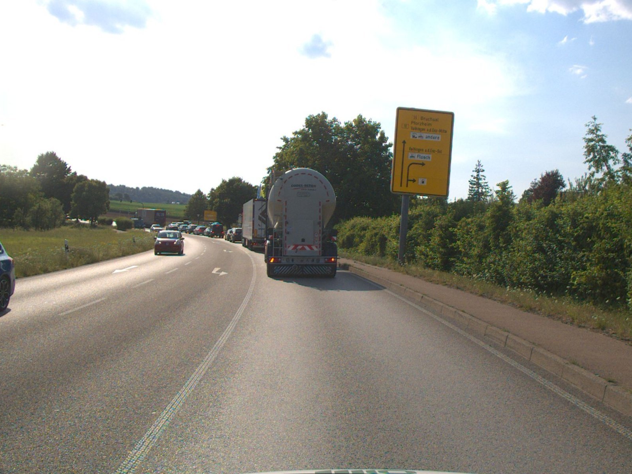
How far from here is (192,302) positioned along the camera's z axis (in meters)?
14.4

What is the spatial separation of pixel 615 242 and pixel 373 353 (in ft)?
19.5

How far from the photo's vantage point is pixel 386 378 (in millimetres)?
6856

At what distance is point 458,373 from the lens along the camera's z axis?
23.6 ft

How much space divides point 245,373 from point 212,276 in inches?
635

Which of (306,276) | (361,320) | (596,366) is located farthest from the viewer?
(306,276)

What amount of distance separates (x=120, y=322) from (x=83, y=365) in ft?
11.9

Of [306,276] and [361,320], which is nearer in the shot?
[361,320]

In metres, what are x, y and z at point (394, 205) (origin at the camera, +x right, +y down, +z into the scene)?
(7.21, -2.78, 58.74)

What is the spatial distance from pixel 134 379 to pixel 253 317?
5.26m

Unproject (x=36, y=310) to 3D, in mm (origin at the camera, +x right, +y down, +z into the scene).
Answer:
(-5419, 1354, 12514)

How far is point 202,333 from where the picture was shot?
391 inches

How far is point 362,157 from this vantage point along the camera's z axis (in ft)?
194

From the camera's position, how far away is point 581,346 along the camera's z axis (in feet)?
26.8

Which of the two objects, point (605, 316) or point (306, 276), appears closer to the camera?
point (605, 316)

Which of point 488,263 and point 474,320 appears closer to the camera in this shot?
point 474,320

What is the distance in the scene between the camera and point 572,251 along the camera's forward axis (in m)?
13.7

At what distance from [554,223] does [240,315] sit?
7414 mm

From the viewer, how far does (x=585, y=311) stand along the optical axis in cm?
1170

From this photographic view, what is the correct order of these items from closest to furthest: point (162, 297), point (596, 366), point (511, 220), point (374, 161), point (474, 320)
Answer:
point (596, 366) < point (474, 320) < point (162, 297) < point (511, 220) < point (374, 161)

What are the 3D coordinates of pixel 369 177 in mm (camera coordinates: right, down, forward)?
(4905, -5110, 57742)

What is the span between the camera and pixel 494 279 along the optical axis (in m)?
17.8

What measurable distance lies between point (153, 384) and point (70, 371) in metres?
1.23
